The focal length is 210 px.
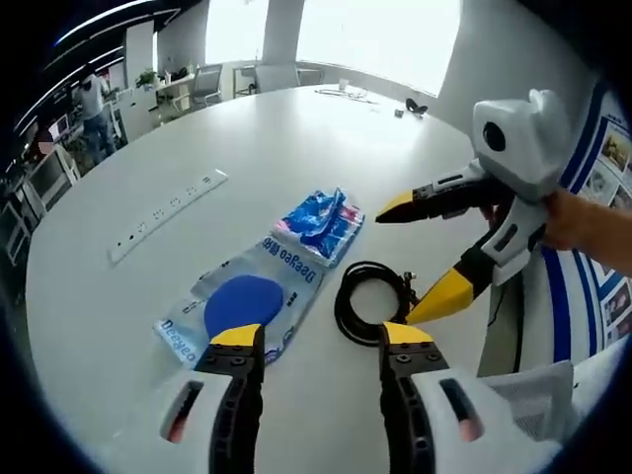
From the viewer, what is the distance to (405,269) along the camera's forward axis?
31.0cm

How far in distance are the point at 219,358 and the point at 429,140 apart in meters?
1.012

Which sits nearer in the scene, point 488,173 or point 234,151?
point 488,173

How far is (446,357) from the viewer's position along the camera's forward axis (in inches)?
8.57

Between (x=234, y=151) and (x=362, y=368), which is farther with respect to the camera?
(x=234, y=151)

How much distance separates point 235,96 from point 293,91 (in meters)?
2.014

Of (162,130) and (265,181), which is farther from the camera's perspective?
(162,130)

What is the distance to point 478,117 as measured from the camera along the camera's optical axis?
106mm

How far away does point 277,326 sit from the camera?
225 millimetres

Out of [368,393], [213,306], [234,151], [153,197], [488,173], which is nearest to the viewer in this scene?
[488,173]

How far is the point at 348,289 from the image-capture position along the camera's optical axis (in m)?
0.264

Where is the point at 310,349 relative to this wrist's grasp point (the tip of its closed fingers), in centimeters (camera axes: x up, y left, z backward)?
(-8.3, 1.1, -9.3)

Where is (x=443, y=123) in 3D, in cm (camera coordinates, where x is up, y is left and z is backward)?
(85.1, -93.2, -122.6)

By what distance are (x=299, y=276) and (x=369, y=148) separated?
477mm

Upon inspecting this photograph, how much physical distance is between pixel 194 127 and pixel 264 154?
15.07 inches

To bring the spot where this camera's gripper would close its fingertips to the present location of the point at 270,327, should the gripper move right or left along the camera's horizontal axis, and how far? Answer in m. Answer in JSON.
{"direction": "left", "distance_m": 0.059}

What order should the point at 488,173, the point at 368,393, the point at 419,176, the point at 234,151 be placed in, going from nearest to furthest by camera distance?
the point at 488,173
the point at 368,393
the point at 234,151
the point at 419,176

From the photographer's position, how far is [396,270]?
12.11 inches

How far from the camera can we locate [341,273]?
0.291m

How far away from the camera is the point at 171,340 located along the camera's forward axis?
165 mm

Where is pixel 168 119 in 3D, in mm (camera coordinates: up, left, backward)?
(1994, 2666, -2441)

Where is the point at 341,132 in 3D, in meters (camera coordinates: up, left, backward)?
(0.339, -0.063, -0.630)

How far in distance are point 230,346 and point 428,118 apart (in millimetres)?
1598

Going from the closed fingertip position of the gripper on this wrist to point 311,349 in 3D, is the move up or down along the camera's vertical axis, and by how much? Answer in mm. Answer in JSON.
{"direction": "down", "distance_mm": 83}

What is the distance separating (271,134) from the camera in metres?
0.556

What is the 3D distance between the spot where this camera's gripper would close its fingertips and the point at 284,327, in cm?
12.3

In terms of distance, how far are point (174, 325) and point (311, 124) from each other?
688mm
